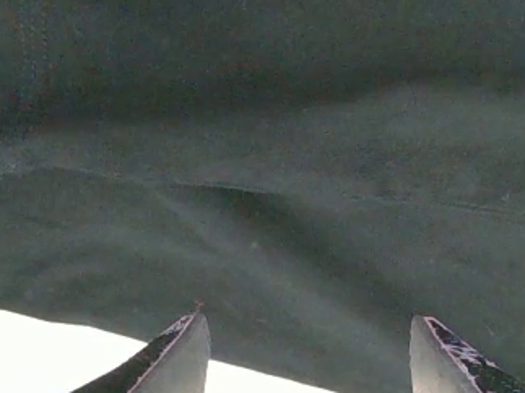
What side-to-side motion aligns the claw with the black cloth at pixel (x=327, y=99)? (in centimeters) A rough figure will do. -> Right 1 cm.
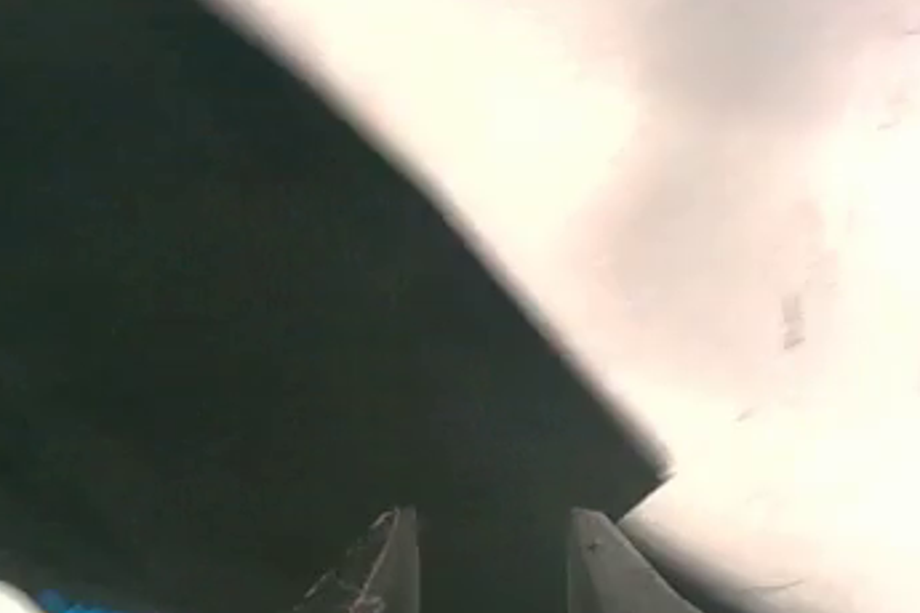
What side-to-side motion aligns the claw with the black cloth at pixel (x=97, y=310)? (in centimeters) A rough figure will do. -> Left 10 cm.
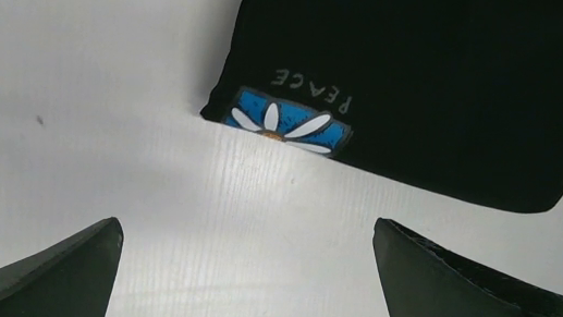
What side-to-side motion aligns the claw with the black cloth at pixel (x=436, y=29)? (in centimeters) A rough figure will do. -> Right 12 cm.
